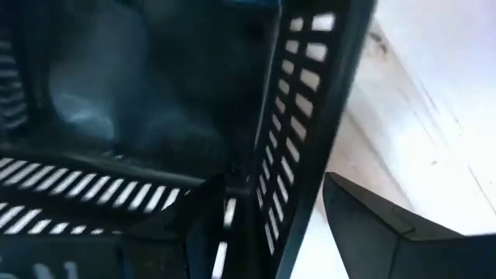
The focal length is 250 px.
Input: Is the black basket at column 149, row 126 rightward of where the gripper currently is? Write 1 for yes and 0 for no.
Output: 0
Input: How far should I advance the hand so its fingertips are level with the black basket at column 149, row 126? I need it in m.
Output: 0.020 m
